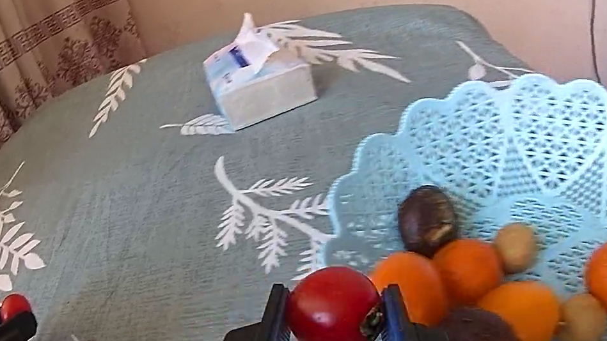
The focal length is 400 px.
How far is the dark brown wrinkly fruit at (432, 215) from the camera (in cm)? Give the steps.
True span ~ 3.4 cm
Opposite edges: (401, 238), (452, 202)
Span in the image = sqrt((452 - 401)**2 + (238 - 202)**2) = 62 px
Distance = focal length * true span / span in the image = 400 * 3.4 / 62 = 21.9 cm
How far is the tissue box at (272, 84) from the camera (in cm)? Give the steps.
True span ~ 9.5 cm
Opposite edges: (218, 106), (311, 69)
Span in the image = sqrt((311 - 218)**2 + (106 - 69)**2) = 100 px
Distance = focal length * true span / span in the image = 400 * 9.5 / 100 = 38.0 cm
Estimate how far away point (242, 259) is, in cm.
24.9
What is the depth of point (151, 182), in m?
0.333
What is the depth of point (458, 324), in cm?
13.2
